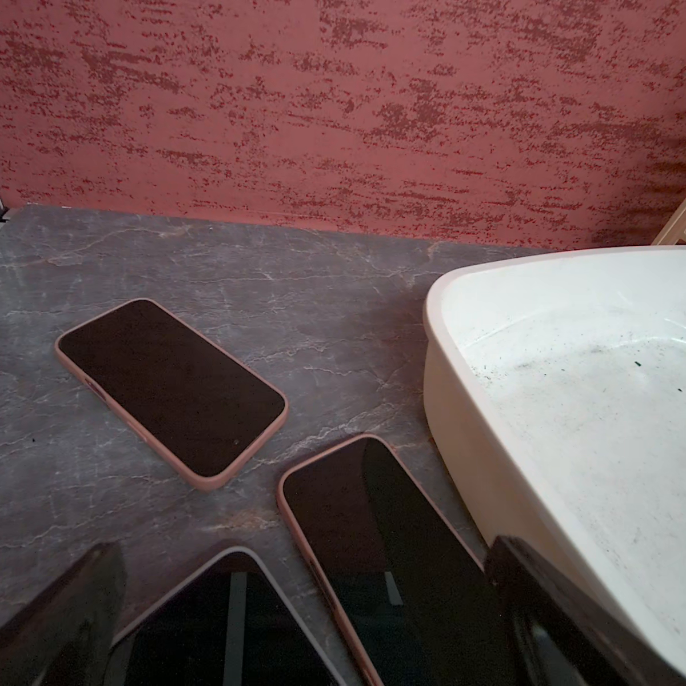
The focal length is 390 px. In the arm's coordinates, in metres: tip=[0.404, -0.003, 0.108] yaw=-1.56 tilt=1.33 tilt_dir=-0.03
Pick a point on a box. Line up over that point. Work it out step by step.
Box: at (656, 469)
Where the gripper would land: (280, 654)
Gap right in the image ≈ 0.242 m
Gap up in the image ≈ 0.097 m
Image right, in the arm's axes = (cos(yaw), sin(yaw)) = (cos(-1.56), sin(-1.56)) = (0.011, -1.000)
Image up, in the arm's axes = (-sin(yaw), cos(yaw)) = (1.000, 0.011)
Move = gap right × image right + gap up × image up = 0.242 × (0.011, -1.000) + 0.097 × (1.000, 0.011) = (0.100, -0.241) m
Goal = tip + move = (0.404, -0.003) + (0.100, -0.241) = (0.504, -0.244) m
Distance to move = √(0.100² + (-0.241)²) = 0.261 m
Already lined up (within 0.02 m)? 0.261 ≥ 0.02, so no
